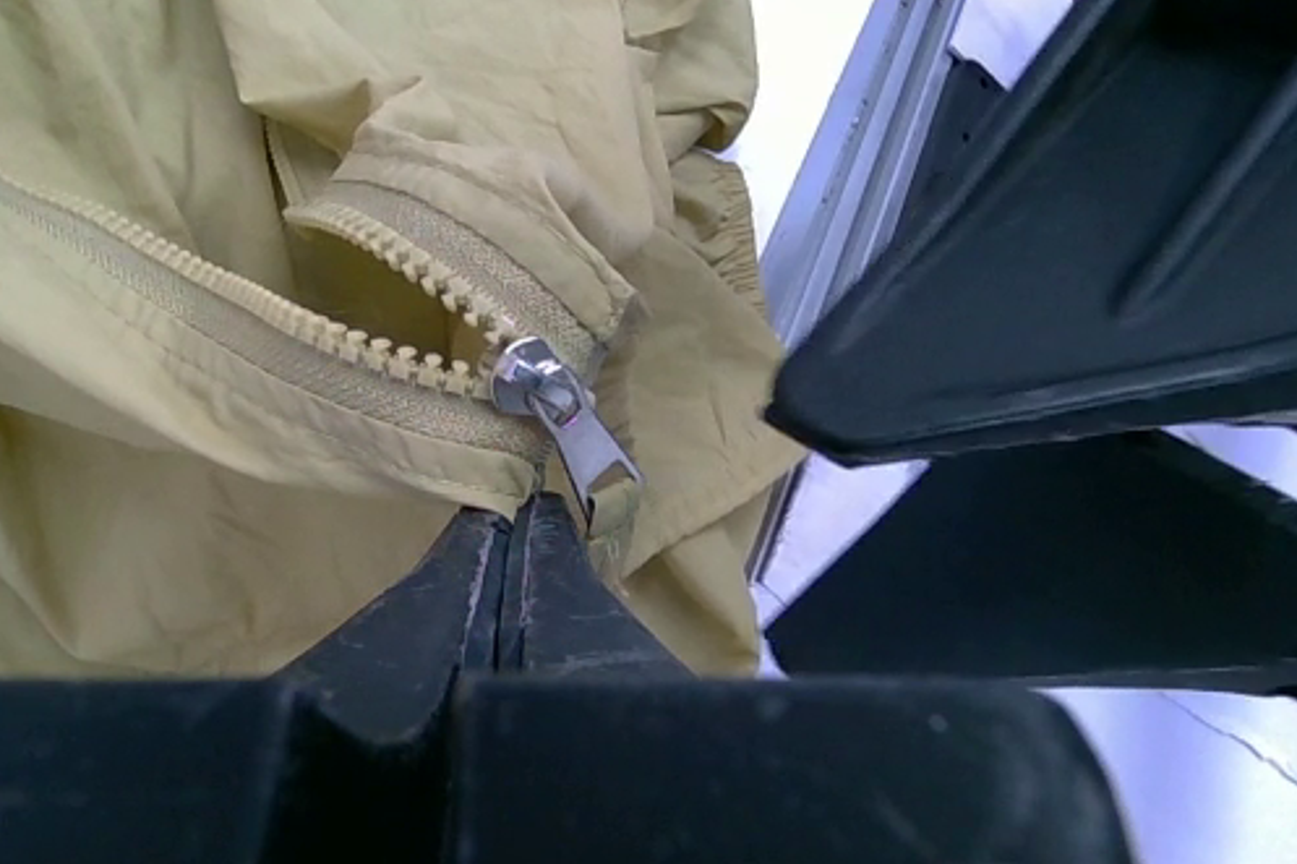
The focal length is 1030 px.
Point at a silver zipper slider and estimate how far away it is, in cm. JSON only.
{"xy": [533, 382], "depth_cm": 14.0}
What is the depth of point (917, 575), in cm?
15.8
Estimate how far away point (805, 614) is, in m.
0.158
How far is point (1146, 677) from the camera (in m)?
0.147
